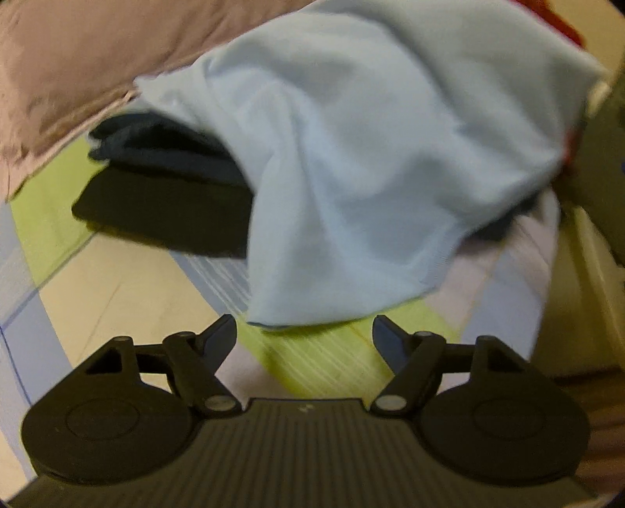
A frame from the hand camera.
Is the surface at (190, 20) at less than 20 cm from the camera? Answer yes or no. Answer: no
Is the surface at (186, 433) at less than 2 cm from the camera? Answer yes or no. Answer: no
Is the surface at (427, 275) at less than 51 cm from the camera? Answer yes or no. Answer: yes
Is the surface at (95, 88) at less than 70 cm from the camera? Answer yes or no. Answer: yes
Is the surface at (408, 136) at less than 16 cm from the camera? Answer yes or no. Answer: no
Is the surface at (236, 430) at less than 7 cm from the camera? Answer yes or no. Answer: yes
